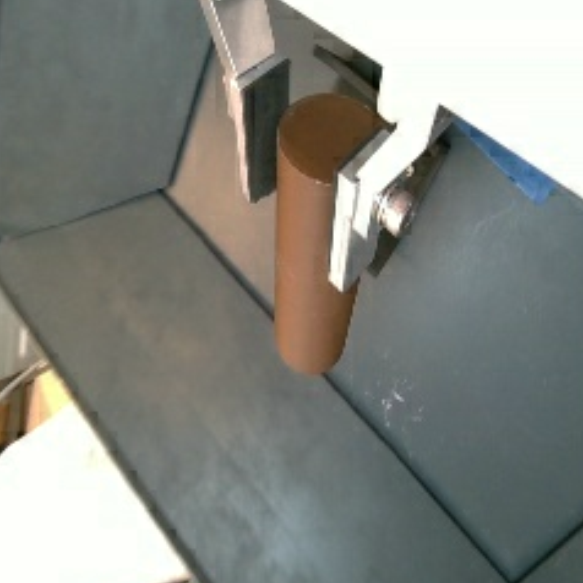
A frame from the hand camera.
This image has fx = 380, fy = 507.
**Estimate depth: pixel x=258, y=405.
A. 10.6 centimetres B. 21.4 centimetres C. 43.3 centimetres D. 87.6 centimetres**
C. 43.3 centimetres

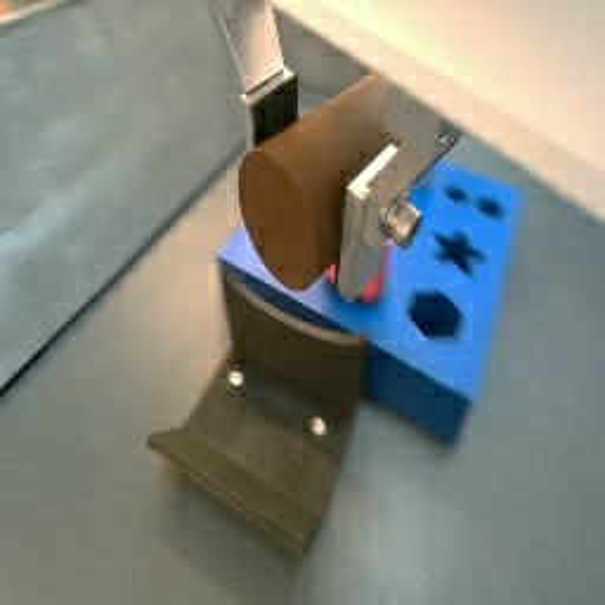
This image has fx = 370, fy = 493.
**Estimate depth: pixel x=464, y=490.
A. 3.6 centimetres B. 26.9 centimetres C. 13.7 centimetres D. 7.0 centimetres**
B. 26.9 centimetres

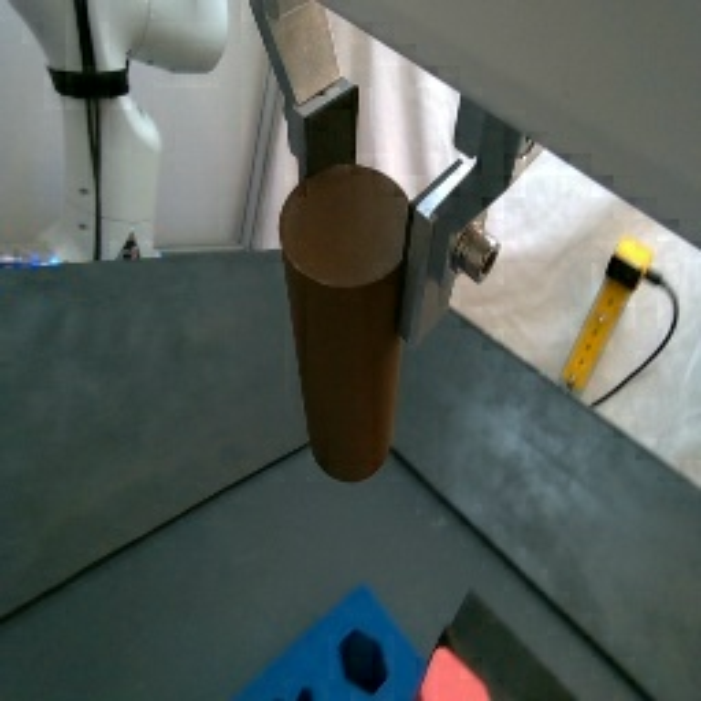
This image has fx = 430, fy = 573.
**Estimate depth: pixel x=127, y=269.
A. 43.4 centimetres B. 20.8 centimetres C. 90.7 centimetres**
A. 43.4 centimetres

